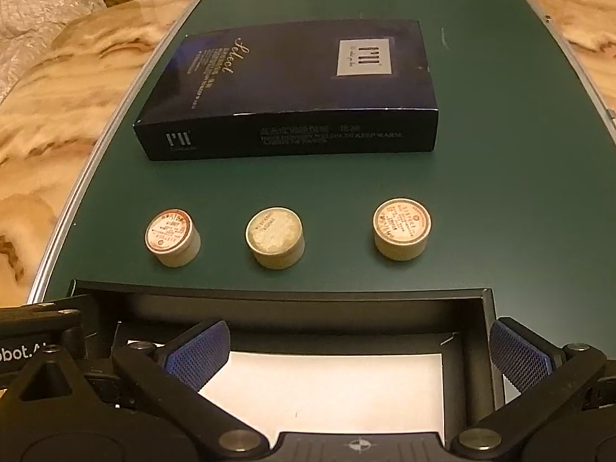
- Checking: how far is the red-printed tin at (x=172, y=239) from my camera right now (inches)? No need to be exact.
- 12 in
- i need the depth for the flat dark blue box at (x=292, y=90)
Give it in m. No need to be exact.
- 0.35 m
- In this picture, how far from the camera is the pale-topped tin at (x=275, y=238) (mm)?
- 295 mm
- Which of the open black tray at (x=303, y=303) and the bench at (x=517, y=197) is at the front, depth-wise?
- The open black tray
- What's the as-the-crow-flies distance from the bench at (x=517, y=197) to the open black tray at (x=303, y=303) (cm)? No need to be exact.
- 21 cm
